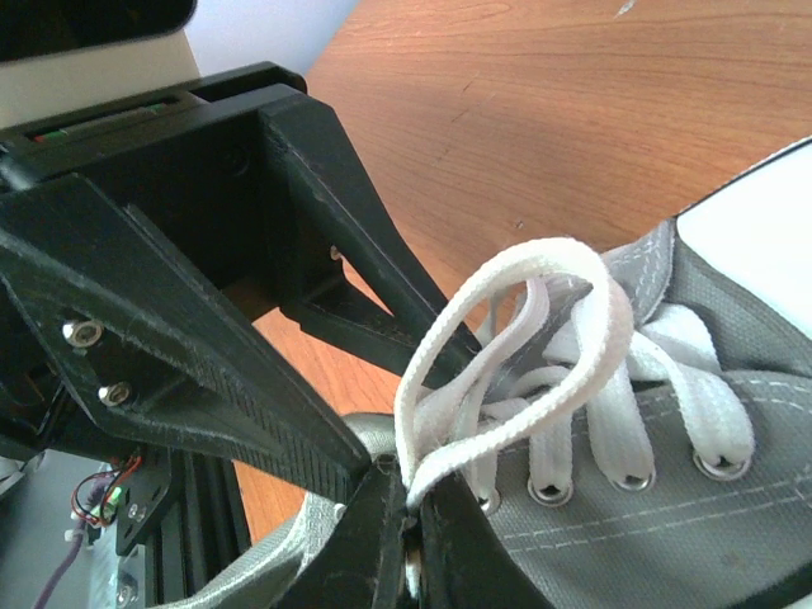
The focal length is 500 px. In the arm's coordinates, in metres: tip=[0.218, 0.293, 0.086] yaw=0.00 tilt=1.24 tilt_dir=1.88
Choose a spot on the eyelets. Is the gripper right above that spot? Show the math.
Eyelets: at (635, 480)
Spot straight below the gripper: (412, 479)
Gap right in the picture ≈ 0.029 m
Gap up in the picture ≈ 0.005 m
Picture right, in the arm's axes = (cos(yaw), sin(yaw)) = (cos(0.00), sin(0.00)) = (1.000, 0.000)
Picture up, in the arm's axes = (-sin(yaw), cos(yaw)) = (0.000, 1.000)
Move = gap right · picture right + gap up · picture up = 0.029 · (1.000, 0.000) + 0.005 · (0.000, 1.000) = (0.029, 0.005) m
Target = tip + move = (0.218, 0.293) + (0.029, 0.005) = (0.247, 0.298) m
Distance to move = √(0.029² + 0.005²) = 0.029 m
Lined up (within 0.02 m)? 0.029 ≥ 0.02, so no
